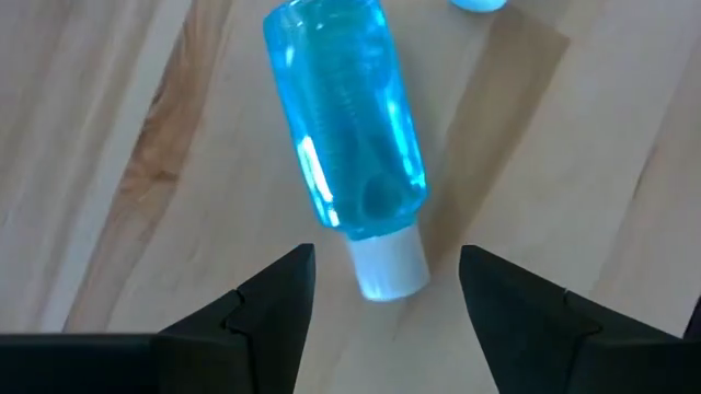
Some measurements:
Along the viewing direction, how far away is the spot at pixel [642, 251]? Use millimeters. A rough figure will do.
153 mm

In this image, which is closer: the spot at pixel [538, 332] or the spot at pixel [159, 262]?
The spot at pixel [538, 332]

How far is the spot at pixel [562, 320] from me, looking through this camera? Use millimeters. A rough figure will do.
61 mm

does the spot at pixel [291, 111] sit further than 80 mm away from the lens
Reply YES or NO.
YES

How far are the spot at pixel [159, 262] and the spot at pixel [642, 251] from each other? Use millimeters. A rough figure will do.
193 mm

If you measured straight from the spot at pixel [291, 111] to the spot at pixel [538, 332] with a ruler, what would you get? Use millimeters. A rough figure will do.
83 mm

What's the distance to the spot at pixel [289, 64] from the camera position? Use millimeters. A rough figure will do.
102 mm

